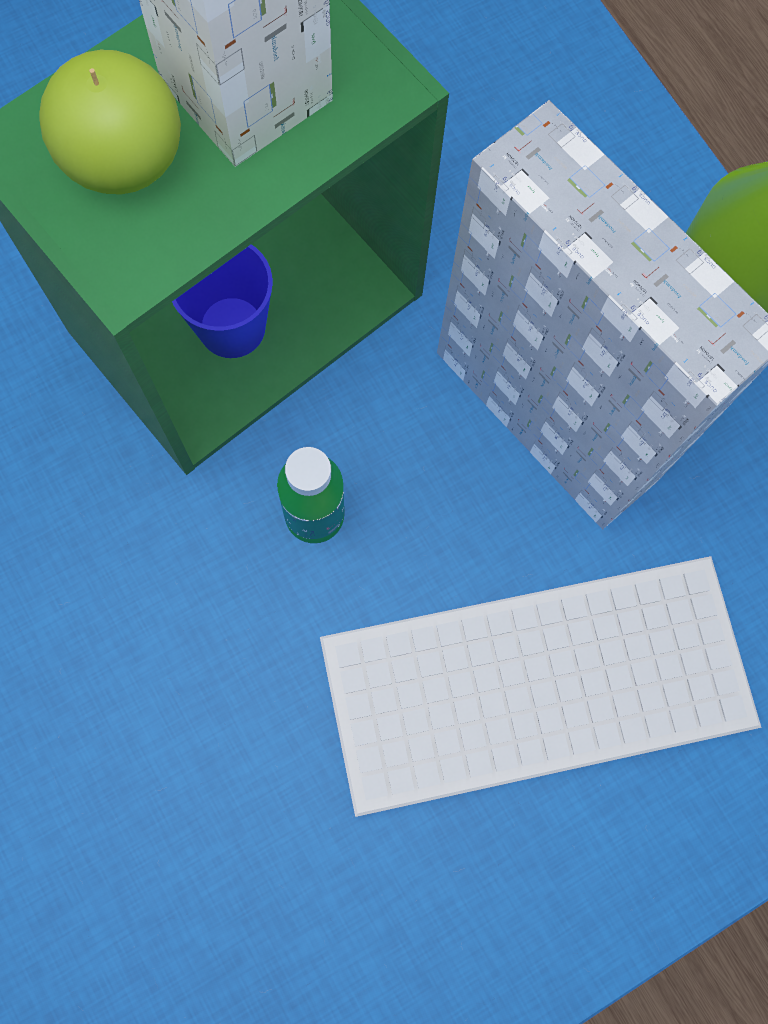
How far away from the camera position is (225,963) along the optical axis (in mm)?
752

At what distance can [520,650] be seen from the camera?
0.798 meters

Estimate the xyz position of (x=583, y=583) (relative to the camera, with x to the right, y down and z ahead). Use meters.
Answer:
(0.149, 0.053, 0.814)

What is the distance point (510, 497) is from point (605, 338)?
0.238 m

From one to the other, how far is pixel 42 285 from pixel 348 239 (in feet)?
0.824

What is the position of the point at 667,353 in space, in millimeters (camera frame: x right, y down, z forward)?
(151, -84, 579)

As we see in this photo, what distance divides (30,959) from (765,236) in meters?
0.666

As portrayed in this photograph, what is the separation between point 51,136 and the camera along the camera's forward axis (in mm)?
561

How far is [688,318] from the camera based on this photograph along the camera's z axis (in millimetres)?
585

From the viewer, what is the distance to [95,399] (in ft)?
2.803

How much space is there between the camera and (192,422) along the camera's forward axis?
843 millimetres

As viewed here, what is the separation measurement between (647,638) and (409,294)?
328mm

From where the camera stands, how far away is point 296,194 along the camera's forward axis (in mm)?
612

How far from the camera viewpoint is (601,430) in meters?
0.714

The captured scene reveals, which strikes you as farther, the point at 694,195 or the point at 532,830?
the point at 694,195

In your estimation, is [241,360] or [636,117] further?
[636,117]
